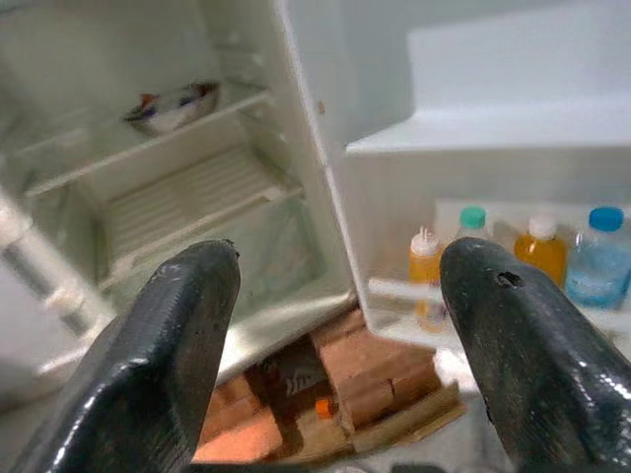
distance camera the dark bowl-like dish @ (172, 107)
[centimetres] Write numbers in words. Fifty-six centimetres
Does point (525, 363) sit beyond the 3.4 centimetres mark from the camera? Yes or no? Yes
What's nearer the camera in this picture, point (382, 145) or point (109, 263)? Point (382, 145)
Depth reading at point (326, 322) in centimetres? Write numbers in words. Eighty-one centimetres
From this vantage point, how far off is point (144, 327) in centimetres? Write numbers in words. Six centimetres
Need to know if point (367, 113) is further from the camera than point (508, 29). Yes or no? Yes
